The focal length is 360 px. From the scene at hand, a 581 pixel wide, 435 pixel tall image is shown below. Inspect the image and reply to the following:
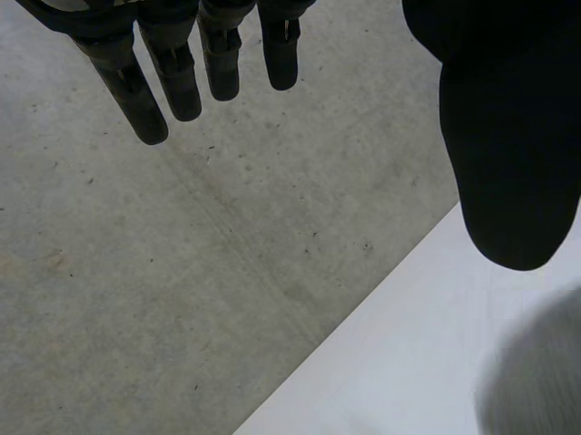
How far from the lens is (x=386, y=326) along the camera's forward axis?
21.78 inches

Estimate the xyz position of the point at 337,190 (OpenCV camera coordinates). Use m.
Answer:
(0.097, -0.063, 0.755)

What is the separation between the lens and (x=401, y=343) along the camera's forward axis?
1.578 ft

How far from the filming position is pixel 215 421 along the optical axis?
1.957ft

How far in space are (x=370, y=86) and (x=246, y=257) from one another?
1.645ft

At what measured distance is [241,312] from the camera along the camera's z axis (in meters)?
0.645

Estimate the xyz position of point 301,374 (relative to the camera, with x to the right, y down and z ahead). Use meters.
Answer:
(0.018, 0.269, 0.619)

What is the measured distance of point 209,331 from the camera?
62.1cm

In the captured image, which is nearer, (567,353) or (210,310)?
(567,353)

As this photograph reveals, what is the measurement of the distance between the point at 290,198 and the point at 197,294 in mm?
257

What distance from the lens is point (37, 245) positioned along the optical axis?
563 millimetres

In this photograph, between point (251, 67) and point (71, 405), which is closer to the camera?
point (71, 405)

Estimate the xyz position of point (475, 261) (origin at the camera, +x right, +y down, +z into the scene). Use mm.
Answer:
(276, 61, 532)

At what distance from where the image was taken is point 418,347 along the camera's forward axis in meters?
0.445

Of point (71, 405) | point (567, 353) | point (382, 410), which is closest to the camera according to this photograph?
point (567, 353)

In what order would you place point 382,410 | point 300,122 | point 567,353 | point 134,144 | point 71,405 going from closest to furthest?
point 567,353 → point 382,410 → point 71,405 → point 134,144 → point 300,122

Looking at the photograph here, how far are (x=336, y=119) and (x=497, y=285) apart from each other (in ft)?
1.608

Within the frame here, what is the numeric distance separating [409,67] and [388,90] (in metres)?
0.103

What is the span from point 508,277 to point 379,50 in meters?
0.651

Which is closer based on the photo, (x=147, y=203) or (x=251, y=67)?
(x=147, y=203)

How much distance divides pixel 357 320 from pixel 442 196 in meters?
0.388

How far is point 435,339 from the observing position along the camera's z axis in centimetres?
43.5

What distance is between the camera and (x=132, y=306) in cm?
59.0
